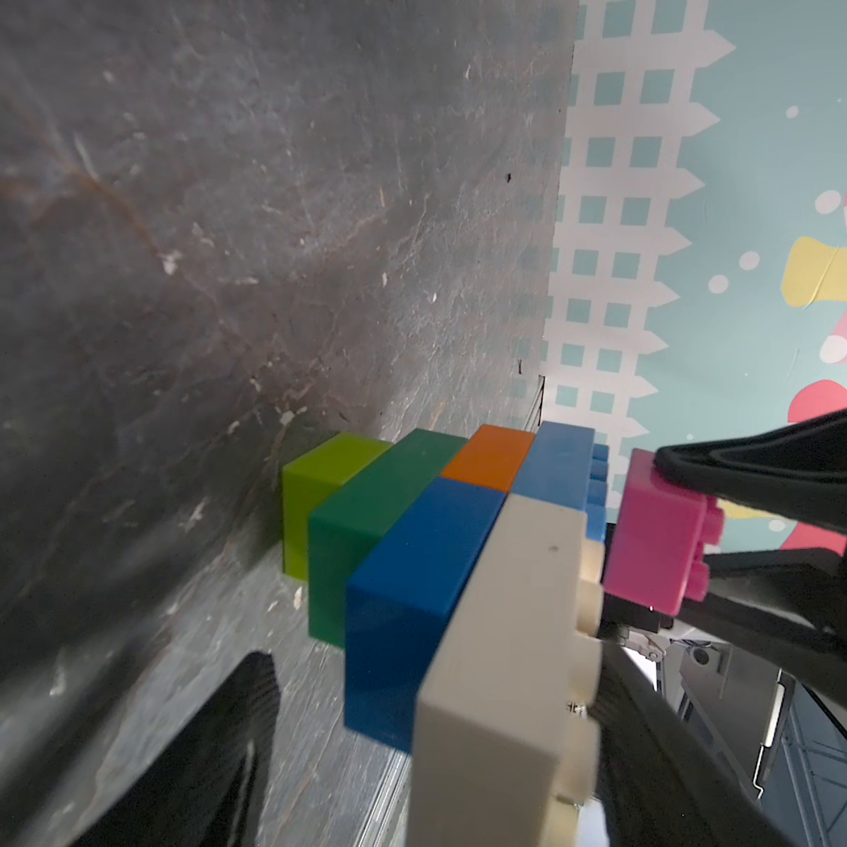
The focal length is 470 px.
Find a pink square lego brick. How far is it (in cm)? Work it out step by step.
Pixel: (670, 519)
Endpoints: (650, 607), (678, 486)
Size in pixels = sqrt((678 - 650)^2 + (607 - 486)^2) = 124 px
True size: about 3.4 cm
Distance = focal length * true size / size in pixels = 470 * 3.4 / 124 = 12.9 cm
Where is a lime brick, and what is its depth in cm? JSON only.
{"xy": [317, 474], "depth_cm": 12.5}
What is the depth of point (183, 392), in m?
0.092
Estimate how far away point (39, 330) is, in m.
0.067
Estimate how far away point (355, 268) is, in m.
0.146
